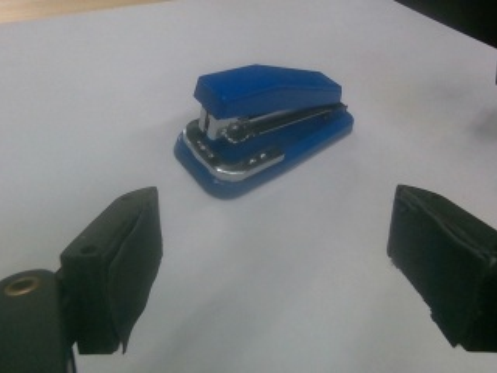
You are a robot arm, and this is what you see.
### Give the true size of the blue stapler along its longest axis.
11 centimetres

